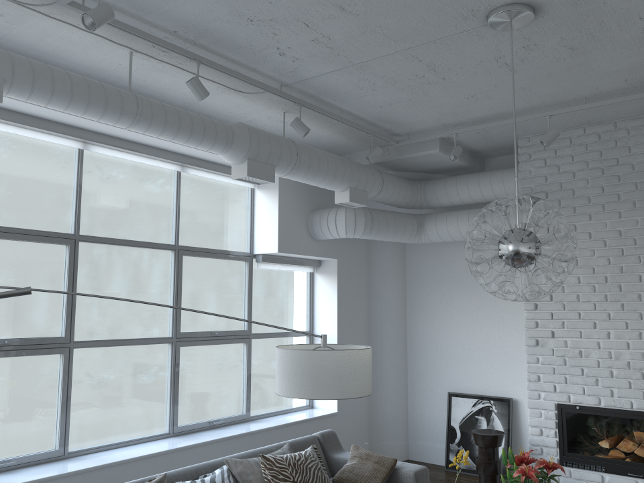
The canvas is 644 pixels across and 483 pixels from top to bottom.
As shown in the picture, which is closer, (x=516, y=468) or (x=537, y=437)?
(x=516, y=468)

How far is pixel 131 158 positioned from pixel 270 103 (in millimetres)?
1185

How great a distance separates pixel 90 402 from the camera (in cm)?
2058

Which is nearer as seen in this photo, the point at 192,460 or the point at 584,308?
the point at 192,460

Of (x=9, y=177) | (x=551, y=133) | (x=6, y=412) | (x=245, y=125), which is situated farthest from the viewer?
(x=9, y=177)

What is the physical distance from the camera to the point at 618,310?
486 cm

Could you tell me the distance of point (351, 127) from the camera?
524cm

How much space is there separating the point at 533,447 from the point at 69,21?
15.7ft

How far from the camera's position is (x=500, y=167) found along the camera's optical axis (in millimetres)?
6200

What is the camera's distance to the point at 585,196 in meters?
5.10

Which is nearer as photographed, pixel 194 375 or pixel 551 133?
pixel 551 133

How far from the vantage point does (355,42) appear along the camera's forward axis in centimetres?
356

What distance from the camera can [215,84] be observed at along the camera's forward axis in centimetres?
423

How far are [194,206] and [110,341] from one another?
21.6 meters

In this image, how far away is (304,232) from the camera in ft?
19.3

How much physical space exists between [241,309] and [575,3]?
2442cm

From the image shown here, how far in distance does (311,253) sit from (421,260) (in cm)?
142

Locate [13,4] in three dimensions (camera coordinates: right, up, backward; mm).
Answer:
(-1626, 1248, -3121)

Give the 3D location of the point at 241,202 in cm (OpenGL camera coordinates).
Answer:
(-370, 177, -2719)

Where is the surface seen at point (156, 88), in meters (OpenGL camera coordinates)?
(-1.20, 1.11, -4.32)

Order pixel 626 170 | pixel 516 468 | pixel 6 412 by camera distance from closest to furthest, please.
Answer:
1. pixel 516 468
2. pixel 626 170
3. pixel 6 412

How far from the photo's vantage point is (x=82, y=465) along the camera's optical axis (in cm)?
398

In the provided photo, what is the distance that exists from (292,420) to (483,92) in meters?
3.36
